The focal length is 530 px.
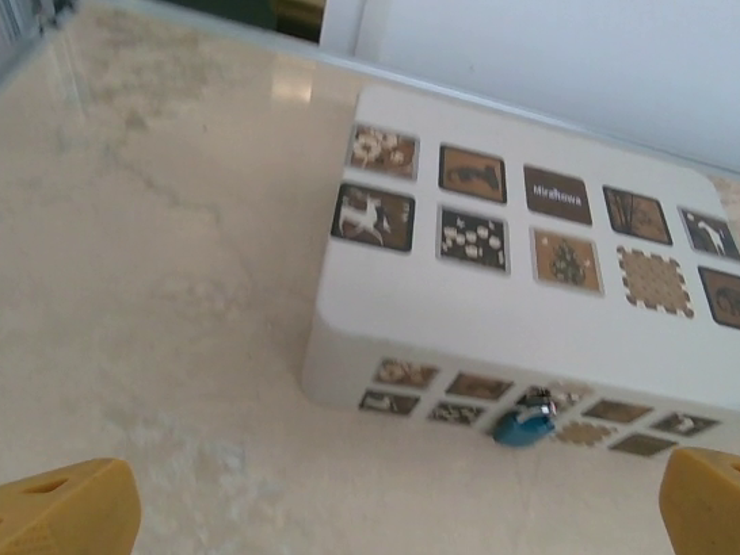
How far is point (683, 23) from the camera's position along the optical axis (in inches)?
19.31

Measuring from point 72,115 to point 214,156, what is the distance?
10.1 centimetres

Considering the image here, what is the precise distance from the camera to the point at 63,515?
0.251 ft

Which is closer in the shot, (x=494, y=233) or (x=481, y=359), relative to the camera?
(x=481, y=359)

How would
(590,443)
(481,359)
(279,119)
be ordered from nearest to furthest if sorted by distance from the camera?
(481,359) < (590,443) < (279,119)

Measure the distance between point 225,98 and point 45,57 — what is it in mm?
133

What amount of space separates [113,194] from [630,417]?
331 mm

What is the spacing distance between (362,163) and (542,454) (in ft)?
0.63

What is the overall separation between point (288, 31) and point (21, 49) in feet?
0.86

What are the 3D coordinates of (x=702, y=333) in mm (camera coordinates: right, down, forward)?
(170, 29, 261)

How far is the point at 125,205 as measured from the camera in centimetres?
33.7

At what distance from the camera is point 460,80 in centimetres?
57.2

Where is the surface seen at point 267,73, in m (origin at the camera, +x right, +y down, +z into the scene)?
(-0.086, -0.171, 0.448)

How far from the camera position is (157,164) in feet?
1.19

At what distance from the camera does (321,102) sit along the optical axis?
0.44m

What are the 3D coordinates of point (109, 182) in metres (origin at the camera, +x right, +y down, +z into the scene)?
(-0.168, -0.061, 0.345)

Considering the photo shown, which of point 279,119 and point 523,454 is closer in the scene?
point 523,454

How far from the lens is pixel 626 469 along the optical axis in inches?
11.86

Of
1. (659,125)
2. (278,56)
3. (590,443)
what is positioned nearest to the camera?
(590,443)

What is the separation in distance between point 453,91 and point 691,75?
254mm

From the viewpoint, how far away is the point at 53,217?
12.65 inches

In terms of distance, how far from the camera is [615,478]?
0.972 ft

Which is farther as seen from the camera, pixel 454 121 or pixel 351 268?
pixel 454 121
